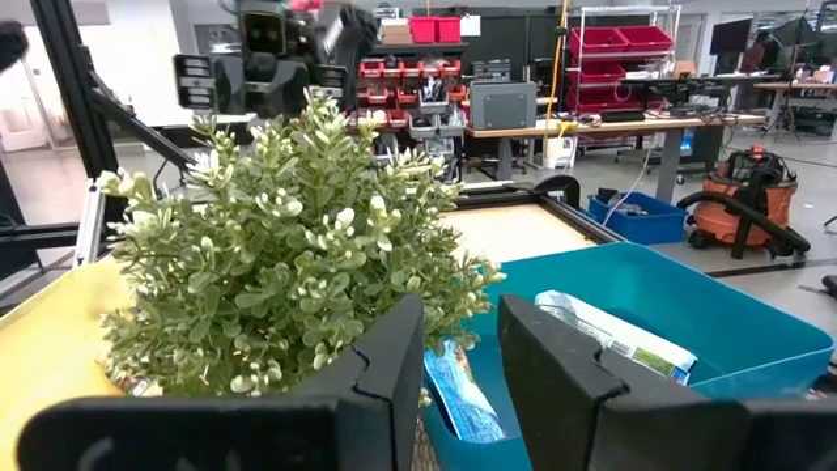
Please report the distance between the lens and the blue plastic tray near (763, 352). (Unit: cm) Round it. 30
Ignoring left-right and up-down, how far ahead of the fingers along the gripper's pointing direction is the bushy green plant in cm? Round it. 5
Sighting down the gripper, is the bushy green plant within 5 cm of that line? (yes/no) no
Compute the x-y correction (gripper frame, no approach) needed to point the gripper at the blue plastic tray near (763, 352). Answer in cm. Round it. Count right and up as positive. [24, -13]
